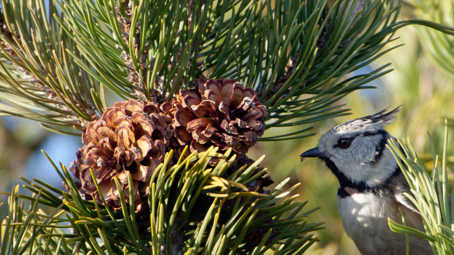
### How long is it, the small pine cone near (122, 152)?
4.5cm

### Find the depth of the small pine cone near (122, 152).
28.8cm

